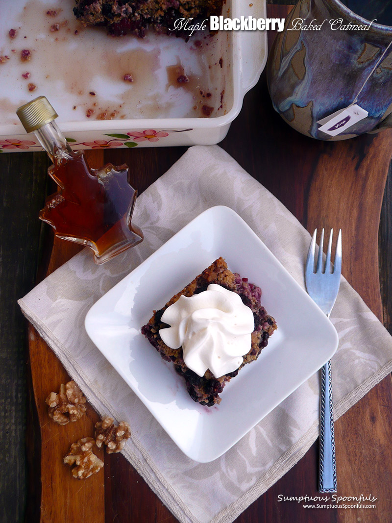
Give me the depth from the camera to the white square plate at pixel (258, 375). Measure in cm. around 38.3 cm
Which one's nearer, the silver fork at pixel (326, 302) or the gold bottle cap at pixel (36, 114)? the gold bottle cap
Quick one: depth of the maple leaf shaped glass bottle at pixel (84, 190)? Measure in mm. around 370 mm
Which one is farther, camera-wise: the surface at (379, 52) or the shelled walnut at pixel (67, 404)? the shelled walnut at pixel (67, 404)
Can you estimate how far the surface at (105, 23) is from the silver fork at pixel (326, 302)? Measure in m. around 0.267 m
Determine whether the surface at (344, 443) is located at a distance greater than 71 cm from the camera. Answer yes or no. no
